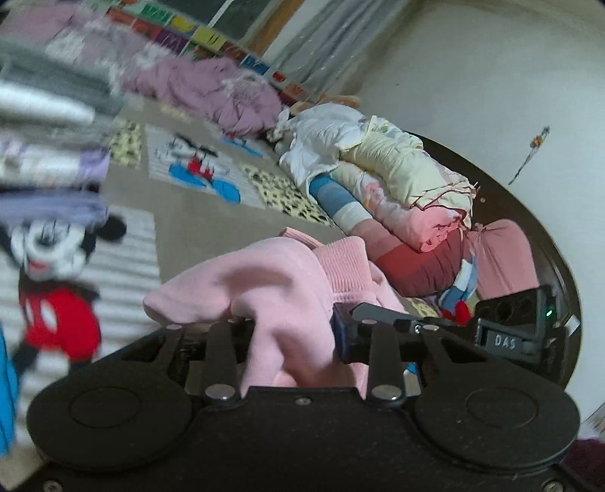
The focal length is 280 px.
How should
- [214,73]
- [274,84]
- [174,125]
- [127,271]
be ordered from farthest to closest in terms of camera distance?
[274,84] → [214,73] → [174,125] → [127,271]

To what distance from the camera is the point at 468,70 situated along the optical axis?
1.233 metres

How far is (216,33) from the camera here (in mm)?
1141

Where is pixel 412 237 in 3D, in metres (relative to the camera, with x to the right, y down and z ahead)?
(0.306, -0.018, 0.756)

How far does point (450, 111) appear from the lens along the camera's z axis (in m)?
1.323

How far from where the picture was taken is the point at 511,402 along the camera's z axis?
0.045 m

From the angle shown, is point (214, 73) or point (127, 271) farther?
point (214, 73)

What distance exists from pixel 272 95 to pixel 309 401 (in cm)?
153.2

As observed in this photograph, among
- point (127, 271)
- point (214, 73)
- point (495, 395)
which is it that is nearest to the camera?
point (495, 395)

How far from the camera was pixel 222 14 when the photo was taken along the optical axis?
109.7 cm

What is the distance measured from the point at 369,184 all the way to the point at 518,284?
69.1cm

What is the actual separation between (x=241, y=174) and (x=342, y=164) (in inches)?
15.26

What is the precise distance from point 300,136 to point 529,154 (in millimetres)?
1137

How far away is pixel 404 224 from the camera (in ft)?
2.555

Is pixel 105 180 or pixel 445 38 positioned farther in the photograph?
pixel 445 38

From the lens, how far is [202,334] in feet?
0.297

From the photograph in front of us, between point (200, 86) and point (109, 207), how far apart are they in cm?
105.2

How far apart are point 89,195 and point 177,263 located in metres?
0.154

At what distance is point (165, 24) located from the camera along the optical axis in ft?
3.183

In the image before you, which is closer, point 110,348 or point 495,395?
point 495,395

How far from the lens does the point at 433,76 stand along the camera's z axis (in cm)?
139.7

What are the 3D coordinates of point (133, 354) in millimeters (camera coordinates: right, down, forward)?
(-52, 34, 70)

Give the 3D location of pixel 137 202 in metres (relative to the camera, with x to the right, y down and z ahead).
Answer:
(-0.265, -0.065, 0.388)
